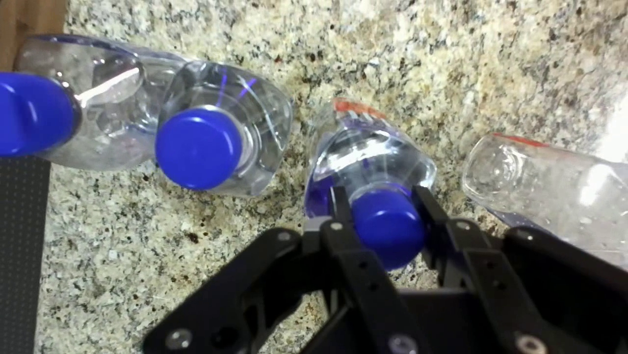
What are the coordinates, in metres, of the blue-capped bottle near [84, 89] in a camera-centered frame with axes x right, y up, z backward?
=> (-0.100, 0.038, -0.155)
